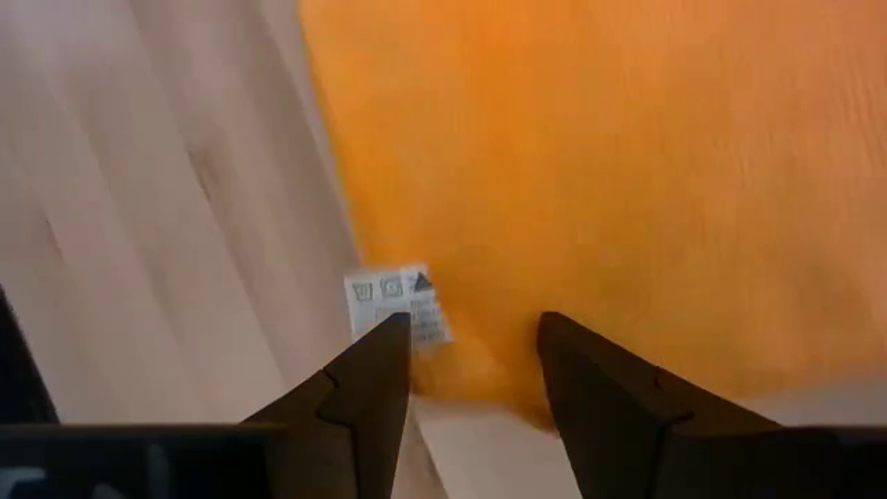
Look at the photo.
(1) After a pan to centre the orange cloth located at 611,153 that goes twice as far as needed, on which side of centre does the orange cloth located at 611,153 end up, right or left?
Solution: left
(2) To get the orange cloth located at 611,153 out of the picture by the longest sideways route, do I slide it left or right?
Solution: left
